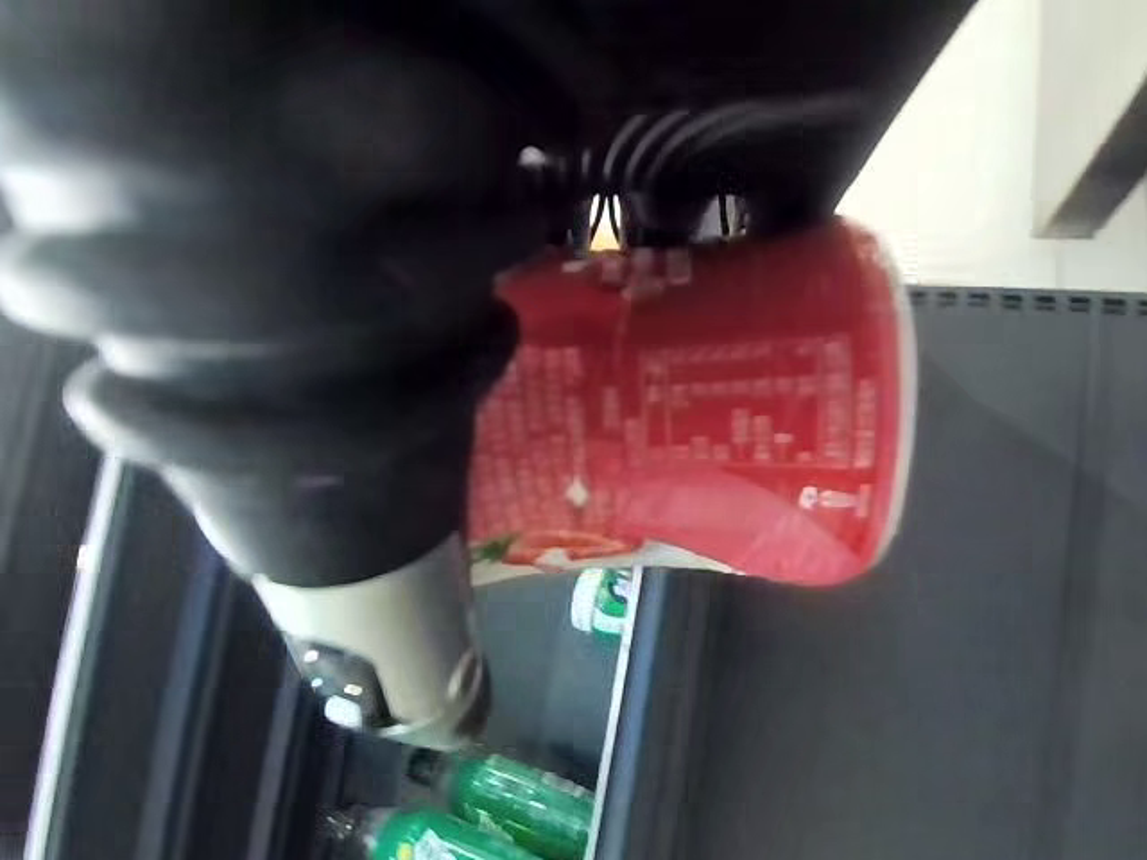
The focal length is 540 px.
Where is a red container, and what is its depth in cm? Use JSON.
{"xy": [703, 404], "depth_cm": 8.4}
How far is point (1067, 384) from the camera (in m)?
0.454
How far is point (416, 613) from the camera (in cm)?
7.2
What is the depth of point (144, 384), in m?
0.051
